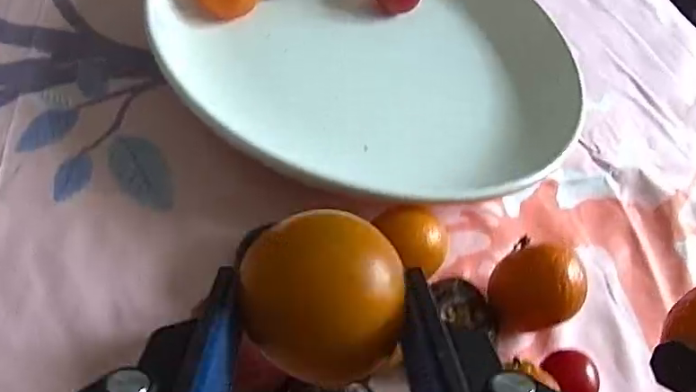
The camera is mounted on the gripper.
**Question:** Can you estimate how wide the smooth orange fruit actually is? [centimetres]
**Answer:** 3.3

